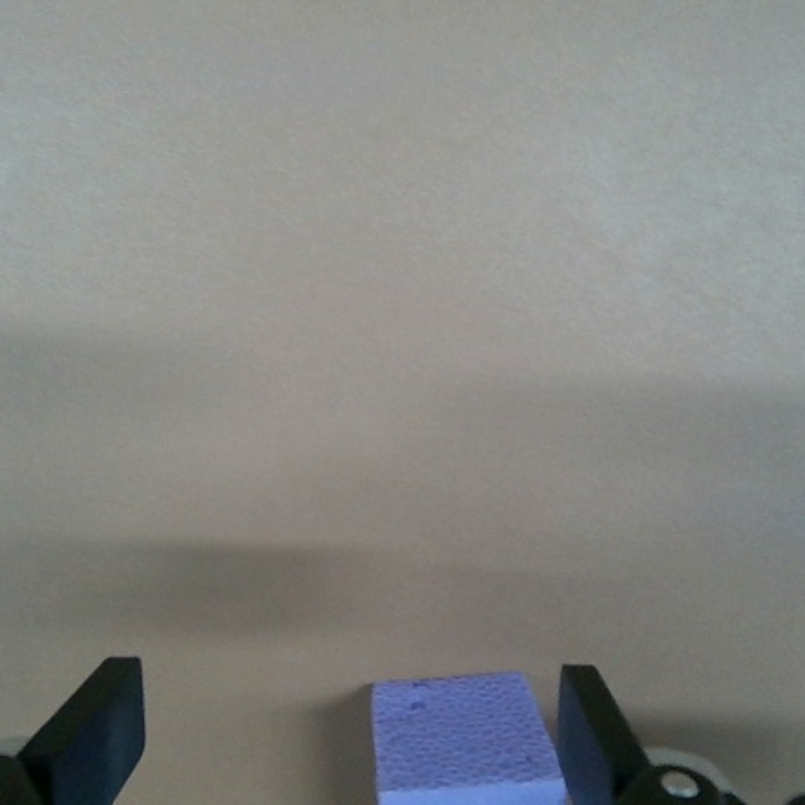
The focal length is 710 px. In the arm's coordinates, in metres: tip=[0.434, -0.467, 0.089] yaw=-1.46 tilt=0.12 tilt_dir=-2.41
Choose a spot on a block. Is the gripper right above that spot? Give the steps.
Block: at (470, 780)
Spot straight below the gripper: (350, 555)
Gap right in the image ≈ 0.034 m
Gap up in the image ≈ -0.054 m
Image right, in the arm's axes = (cos(yaw), sin(yaw)) = (cos(-1.46), sin(-1.46)) = (0.111, -0.994)
Image up, in the arm's axes = (-sin(yaw), cos(yaw)) = (0.994, 0.111)
Move = gap right · image right + gap up · image up = 0.034 · (0.111, -0.994) + (-0.054) · (0.994, 0.111) = (-0.050, -0.040) m
Goal = tip + move = (0.434, -0.467) + (-0.050, -0.040) = (0.384, -0.507) m
Length of the move = √((-0.050)² + (-0.040)²) = 0.064 m
Lined up (within 0.02 m)? 0.064 ≥ 0.02, so no
